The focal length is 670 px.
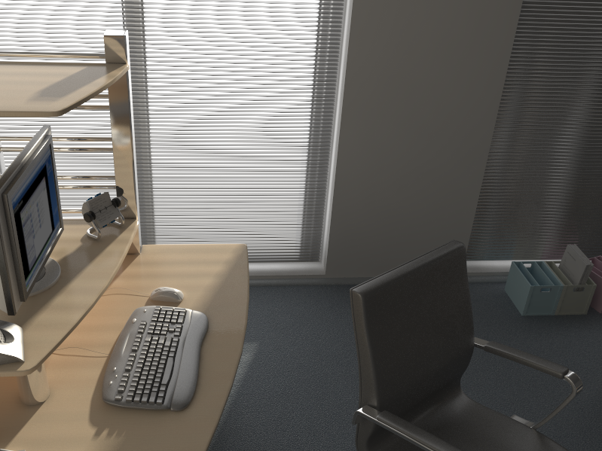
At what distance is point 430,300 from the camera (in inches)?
81.7

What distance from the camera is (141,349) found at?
205 cm

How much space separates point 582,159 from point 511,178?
0.39m

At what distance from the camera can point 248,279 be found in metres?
2.46

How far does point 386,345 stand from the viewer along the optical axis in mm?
1959

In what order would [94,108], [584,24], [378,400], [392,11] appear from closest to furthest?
1. [378,400]
2. [94,108]
3. [392,11]
4. [584,24]

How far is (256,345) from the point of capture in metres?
3.26

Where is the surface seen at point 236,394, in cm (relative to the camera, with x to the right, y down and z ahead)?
(-29, 75, 296)

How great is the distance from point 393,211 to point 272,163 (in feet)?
2.34

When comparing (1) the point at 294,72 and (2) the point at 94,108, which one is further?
(1) the point at 294,72

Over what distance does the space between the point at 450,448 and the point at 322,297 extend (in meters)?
1.94

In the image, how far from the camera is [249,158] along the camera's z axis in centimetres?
344

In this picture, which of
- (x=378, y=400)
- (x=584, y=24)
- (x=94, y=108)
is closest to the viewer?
(x=378, y=400)

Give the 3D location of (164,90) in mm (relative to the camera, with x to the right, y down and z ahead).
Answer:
(-655, -647, 3196)

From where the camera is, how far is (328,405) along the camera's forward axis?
2943 millimetres

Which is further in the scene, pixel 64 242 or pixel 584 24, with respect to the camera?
pixel 584 24

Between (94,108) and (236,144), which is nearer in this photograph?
(94,108)

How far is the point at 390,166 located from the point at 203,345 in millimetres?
1718

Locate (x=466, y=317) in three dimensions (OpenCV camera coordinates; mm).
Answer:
(541, 301, 2200)

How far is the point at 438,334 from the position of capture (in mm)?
2111

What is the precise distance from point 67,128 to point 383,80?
1.55 metres

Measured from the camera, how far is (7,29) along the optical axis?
9.79 feet

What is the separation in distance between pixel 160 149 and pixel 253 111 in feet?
1.65
